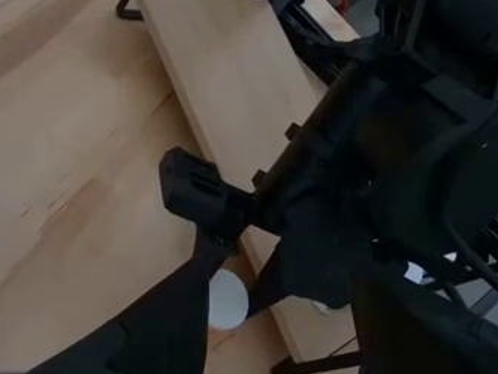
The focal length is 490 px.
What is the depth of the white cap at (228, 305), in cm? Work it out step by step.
Actual size ≈ 4.4 cm
Edges: (228, 271), (228, 329)
Apparent size = 329 - 271 = 58 px
Distance = focal length × actual size / apparent size = 490 × 4.4 / 58 = 37.2 cm
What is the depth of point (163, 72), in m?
0.518
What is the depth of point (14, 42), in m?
0.424
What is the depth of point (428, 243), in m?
0.238
